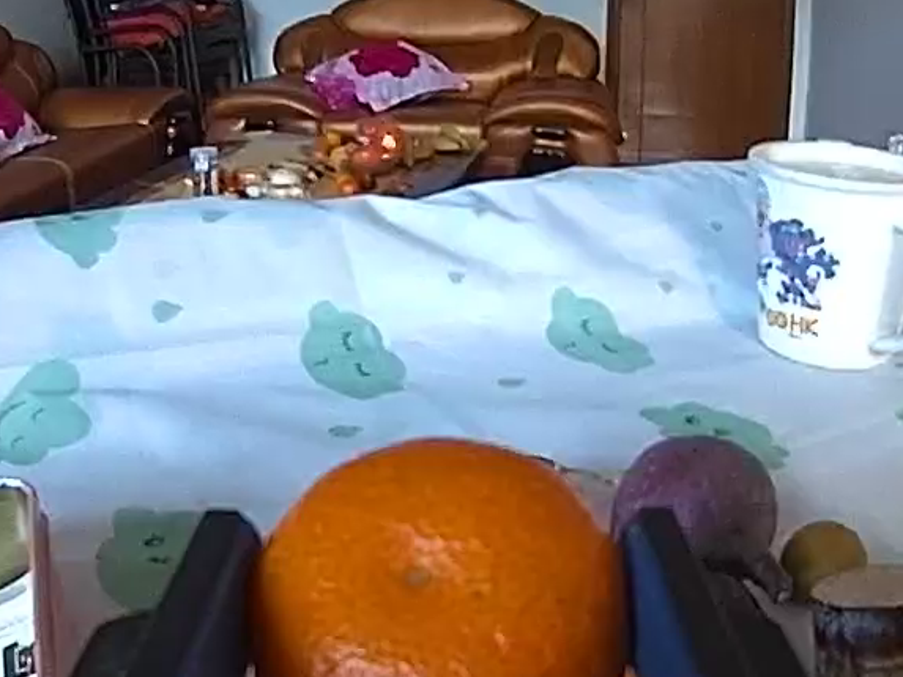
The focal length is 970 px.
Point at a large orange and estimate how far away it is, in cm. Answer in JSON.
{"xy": [443, 644], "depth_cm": 9.6}
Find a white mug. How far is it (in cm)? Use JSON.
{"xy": [845, 246], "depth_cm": 41.6}
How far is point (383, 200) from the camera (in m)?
0.506
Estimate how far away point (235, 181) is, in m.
2.094
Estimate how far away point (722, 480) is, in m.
0.263
